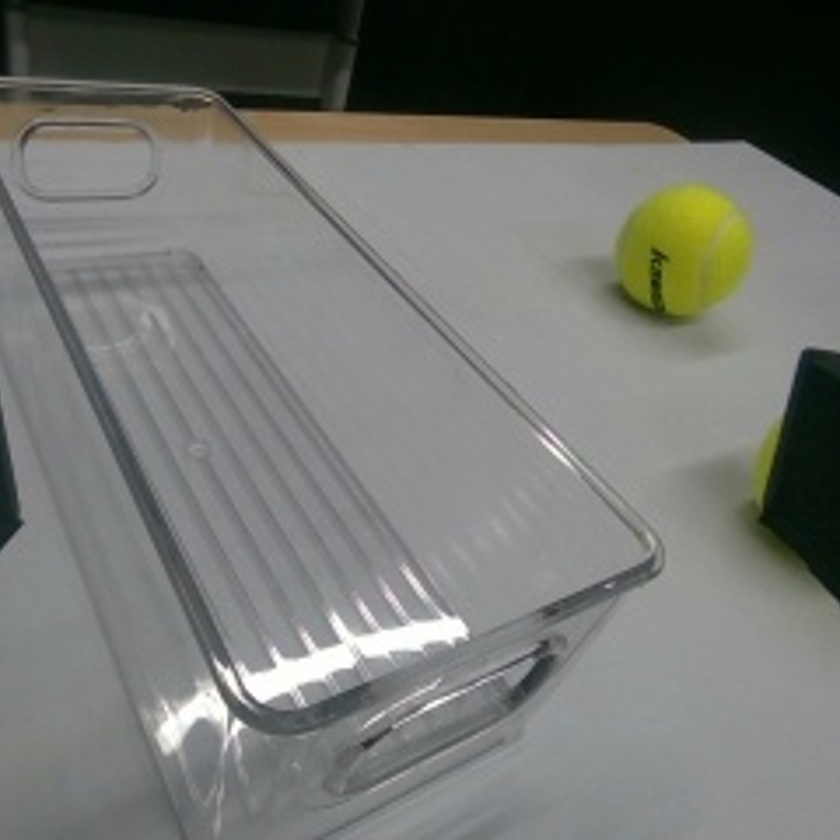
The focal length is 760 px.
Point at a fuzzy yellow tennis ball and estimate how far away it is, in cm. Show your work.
Position in the image: (684, 239)
Endpoints: (617, 248), (750, 248)
Size in the image = 750 - 617 = 133 px
Actual size ~ 6.4 cm
Distance from the camera = focal length * actual size / size in the image = 760 * 6.4 / 133 = 36.6 cm
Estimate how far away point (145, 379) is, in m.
0.278
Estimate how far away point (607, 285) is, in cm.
43.0
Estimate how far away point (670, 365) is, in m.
0.376
